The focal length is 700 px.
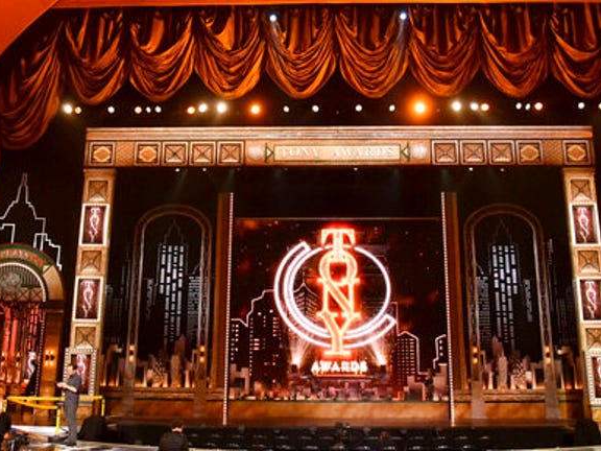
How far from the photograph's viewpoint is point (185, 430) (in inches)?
402

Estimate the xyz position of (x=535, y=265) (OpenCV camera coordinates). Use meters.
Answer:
(4.42, 0.76, 12.92)

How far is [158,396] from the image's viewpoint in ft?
42.2

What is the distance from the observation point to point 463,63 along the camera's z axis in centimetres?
1093

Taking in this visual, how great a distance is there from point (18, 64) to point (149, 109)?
99.5 inches

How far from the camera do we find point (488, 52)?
35.6ft

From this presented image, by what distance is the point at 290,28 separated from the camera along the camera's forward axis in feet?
36.5

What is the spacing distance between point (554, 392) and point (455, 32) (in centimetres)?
657

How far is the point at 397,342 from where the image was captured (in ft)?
42.1

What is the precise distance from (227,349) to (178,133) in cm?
416

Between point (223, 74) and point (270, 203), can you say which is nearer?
point (223, 74)

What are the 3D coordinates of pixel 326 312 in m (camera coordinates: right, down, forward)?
(0.48, 1.63, 13.06)

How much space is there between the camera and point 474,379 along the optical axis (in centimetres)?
1254

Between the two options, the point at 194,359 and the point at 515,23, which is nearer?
the point at 515,23

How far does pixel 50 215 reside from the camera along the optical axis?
1317cm

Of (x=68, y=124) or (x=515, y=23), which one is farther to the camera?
(x=68, y=124)

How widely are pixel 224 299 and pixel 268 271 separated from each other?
0.96m

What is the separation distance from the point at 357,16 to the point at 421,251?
15.0ft

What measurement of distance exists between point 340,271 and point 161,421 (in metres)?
4.24

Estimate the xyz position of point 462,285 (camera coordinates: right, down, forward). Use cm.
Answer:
(304, 112, 1293)

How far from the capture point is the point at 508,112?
12814 mm
